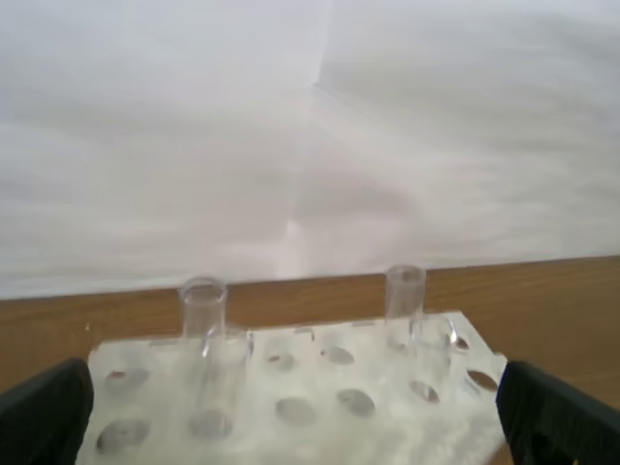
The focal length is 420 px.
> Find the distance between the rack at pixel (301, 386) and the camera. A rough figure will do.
17cm
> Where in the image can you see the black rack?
can't see any black rack
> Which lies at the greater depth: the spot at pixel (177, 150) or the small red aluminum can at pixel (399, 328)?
no small red aluminum can in this image
